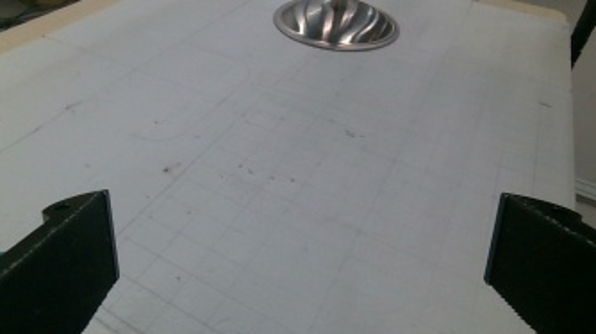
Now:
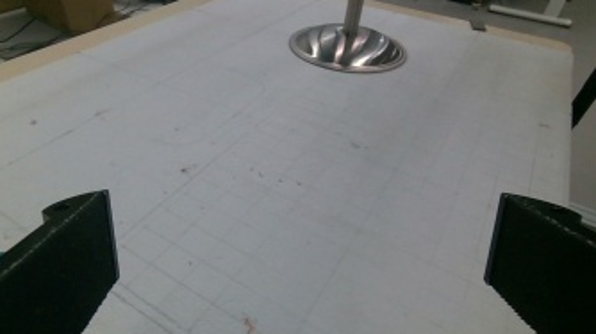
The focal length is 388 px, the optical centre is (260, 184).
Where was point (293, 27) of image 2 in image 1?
[278, 1]
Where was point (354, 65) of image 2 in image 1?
[343, 42]
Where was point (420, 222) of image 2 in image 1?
[423, 219]
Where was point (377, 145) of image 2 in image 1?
[373, 133]
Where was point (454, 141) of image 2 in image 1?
[453, 126]
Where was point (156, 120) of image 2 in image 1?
[133, 112]
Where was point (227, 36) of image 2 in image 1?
[206, 13]
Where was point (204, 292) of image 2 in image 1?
[195, 311]
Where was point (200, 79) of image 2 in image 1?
[180, 63]
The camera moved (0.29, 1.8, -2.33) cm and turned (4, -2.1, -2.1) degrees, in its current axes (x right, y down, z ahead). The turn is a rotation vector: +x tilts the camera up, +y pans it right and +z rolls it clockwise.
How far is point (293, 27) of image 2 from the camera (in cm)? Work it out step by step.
Same point in image 1: (278, 1)
Lens distortion: small
Without the rotation = (278, 1) rotated by (-4, 2.1, 2.1) degrees = (298, 34)
Parallax in y = 34 - 27 = 7 px, too small to triangulate
Estimated depth: about 54.8 cm
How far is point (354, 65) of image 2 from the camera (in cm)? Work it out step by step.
Same point in image 1: (343, 42)
Lens distortion: small
Without the rotation = (343, 42) rotated by (-4, 2.1, 2.1) degrees = (361, 74)
Parallax in y = 74 - 65 = 9 px, too small to triangulate
Estimated depth: about 44.9 cm
